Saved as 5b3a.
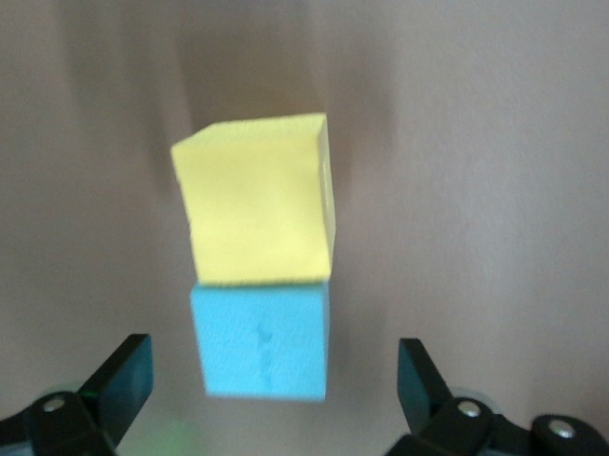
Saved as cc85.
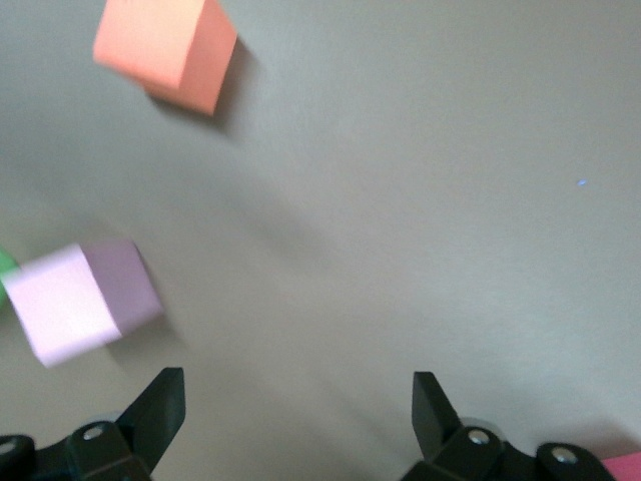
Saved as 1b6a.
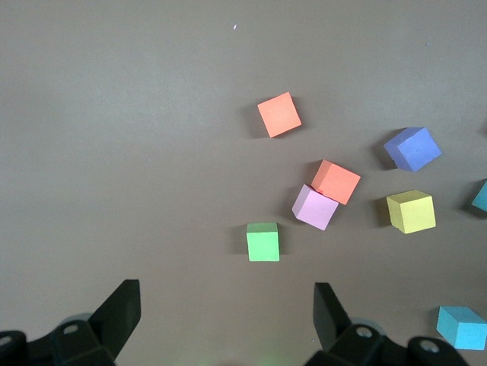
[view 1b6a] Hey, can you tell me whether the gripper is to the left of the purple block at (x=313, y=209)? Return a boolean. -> true
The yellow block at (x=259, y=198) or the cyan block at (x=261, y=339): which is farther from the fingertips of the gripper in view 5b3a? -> the yellow block
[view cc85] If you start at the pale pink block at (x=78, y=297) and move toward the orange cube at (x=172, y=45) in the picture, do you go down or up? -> up
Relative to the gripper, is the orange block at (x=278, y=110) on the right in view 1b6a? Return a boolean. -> true
